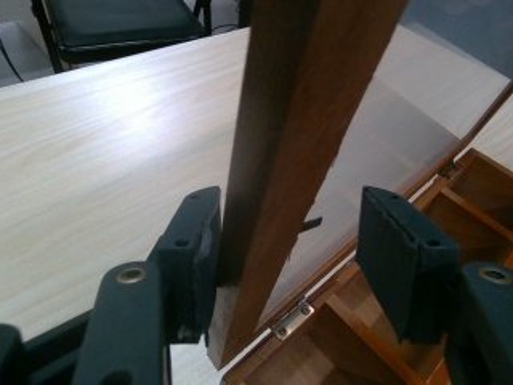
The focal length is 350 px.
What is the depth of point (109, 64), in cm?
38.5
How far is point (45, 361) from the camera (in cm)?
6.3
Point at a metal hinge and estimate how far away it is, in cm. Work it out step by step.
Location: (300, 313)
Edge pixels: (276, 336), (308, 304)
Span in pixels = sqrt((308 - 276)**2 + (336 - 304)**2) = 45 px
Actual span ~ 2.3 cm
Depth = focal length * actual span / span in pixels = 350 * 2.3 / 45 = 17.9 cm
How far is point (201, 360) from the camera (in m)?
0.199
